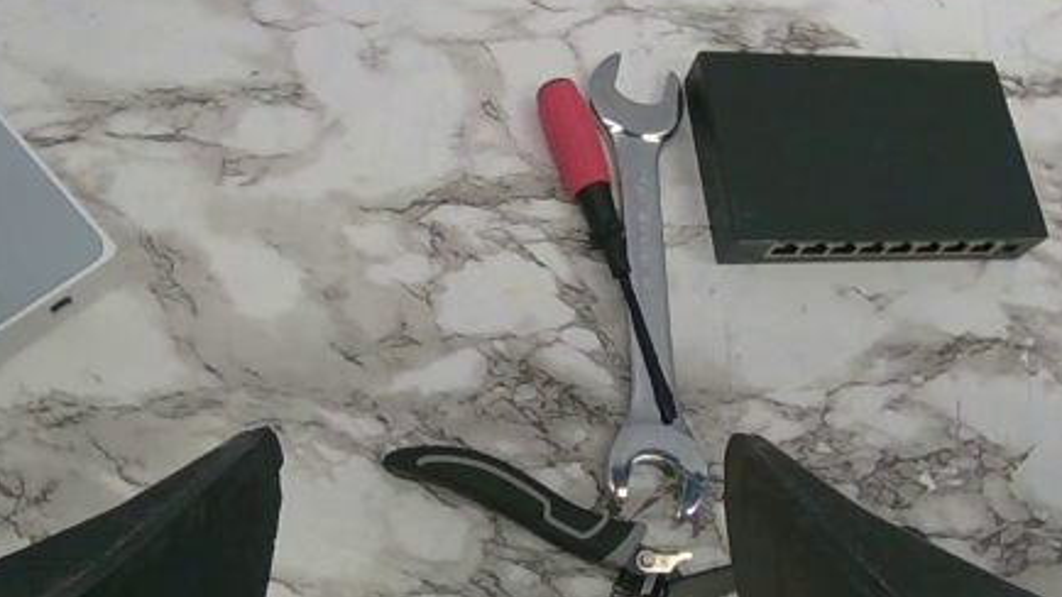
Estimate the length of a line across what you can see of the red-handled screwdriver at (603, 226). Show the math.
Physical size ≈ 16.4 cm
Opposite edges: (555, 82), (668, 421)
Size in pixels = sqrt((668 - 555)^2 + (421 - 82)^2) = 357 px
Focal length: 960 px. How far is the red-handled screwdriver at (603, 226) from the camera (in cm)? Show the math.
Depth = focal length * physical size / size in pixels = 960 * 16.4 / 357 = 44.1 cm
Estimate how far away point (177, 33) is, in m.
0.430
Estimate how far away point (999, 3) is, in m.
0.532
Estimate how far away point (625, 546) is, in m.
0.369
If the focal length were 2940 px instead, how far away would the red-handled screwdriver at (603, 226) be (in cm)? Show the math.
Depth = focal length * physical size / size in pixels = 2940 * 16.4 / 357 = 135.1 cm
